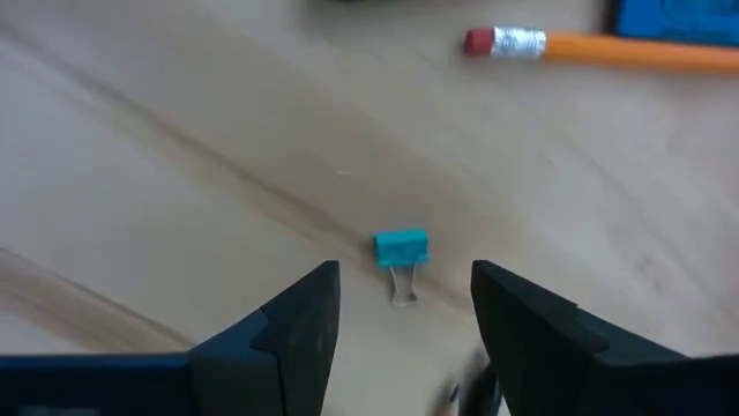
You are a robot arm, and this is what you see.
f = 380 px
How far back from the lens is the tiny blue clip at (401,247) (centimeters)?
11.6 centimeters
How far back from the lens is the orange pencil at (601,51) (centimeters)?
10.4 centimeters
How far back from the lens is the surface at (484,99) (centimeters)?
11.0 centimeters
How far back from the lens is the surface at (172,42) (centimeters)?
9.8 centimeters
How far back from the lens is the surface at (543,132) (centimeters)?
11.4 centimeters
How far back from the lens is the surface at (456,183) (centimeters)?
11.5 centimeters
